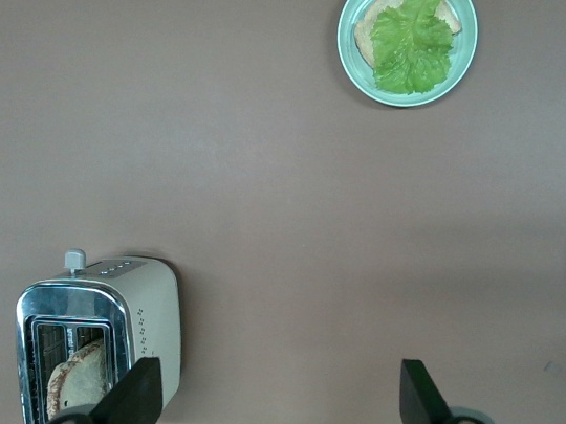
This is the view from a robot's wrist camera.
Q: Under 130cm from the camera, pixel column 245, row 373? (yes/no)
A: yes
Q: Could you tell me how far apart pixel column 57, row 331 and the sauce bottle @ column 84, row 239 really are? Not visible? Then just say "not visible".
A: not visible
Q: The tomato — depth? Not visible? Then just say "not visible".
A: not visible
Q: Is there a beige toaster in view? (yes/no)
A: yes
